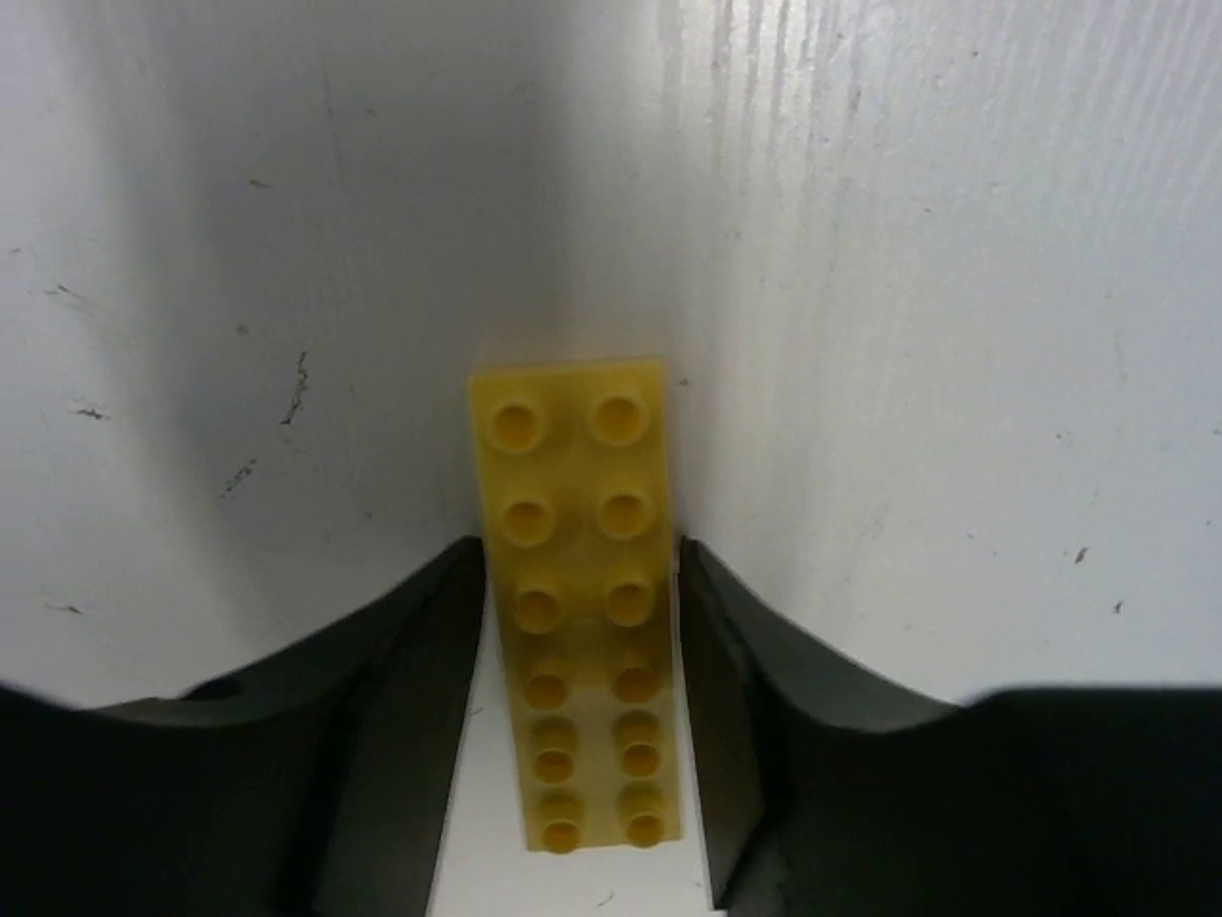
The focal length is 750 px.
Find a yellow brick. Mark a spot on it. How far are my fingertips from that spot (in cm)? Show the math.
Where the fingertips would meet: at (579, 553), depth ~ 14.9 cm
Yellow brick: at (569, 438), depth ~ 12.3 cm
Forward = object depth - fingertip depth = 12.3 - 14.9 = -2.6 cm
Right of the fingertips ~ -0.1 cm
Down from the fingertips ~ -2.2 cm
Distance = sqrt(forward**2 + right**2 + down**2) = sqrt((-2.6)**2 + (-0.1)**2 + (-2.2)**2) = 3.4 cm
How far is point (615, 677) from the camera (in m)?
0.138
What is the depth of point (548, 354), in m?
0.127
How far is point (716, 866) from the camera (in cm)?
10.1
